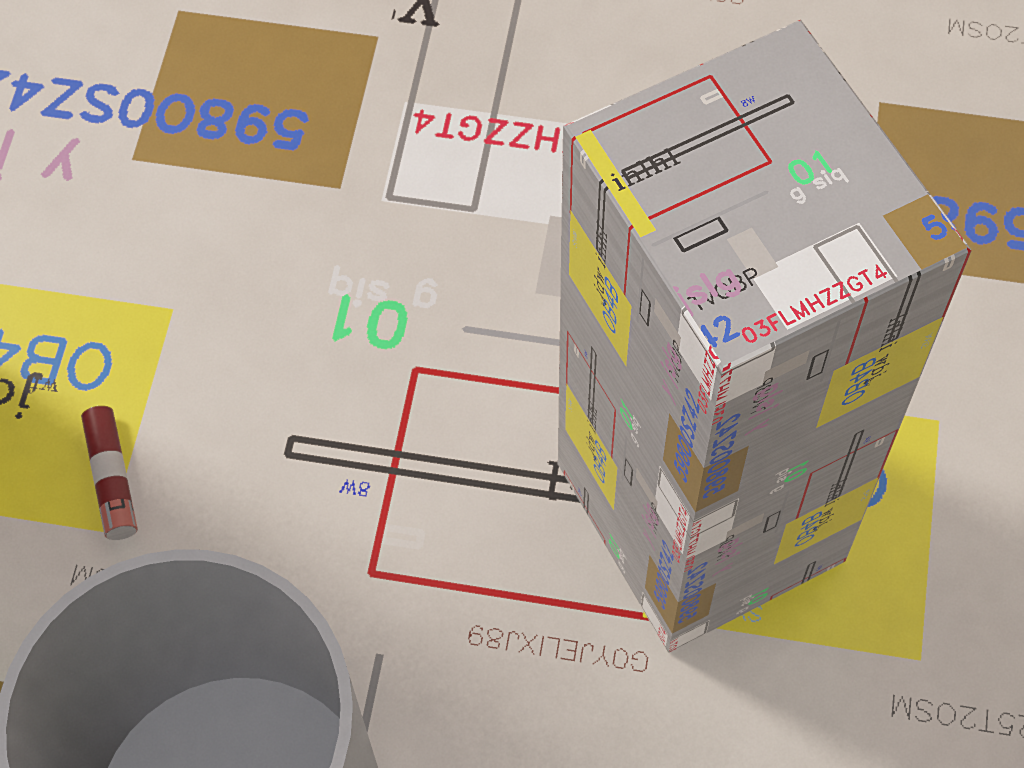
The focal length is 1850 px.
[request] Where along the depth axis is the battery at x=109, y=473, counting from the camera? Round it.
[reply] 0.59 metres.
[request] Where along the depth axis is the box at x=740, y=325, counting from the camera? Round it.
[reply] 0.40 metres.
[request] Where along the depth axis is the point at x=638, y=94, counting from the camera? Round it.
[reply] 0.43 metres.
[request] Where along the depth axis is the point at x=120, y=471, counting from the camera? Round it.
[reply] 0.59 metres.
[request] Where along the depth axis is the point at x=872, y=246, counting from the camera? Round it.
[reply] 0.41 metres.
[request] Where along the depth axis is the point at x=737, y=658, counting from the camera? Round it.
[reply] 0.57 metres.
